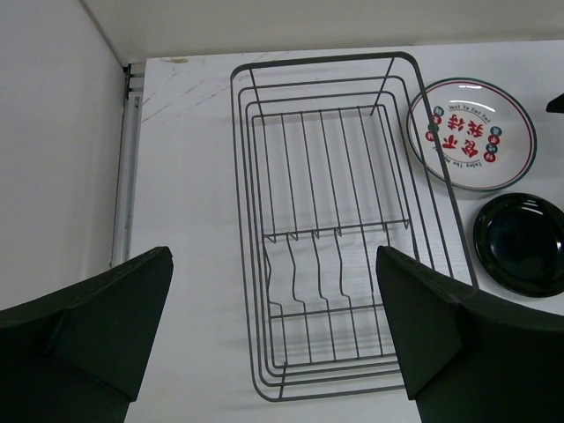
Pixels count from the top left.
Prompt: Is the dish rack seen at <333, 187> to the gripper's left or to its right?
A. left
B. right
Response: B.

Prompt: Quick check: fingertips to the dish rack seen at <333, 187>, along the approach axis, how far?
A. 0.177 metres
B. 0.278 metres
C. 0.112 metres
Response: B.

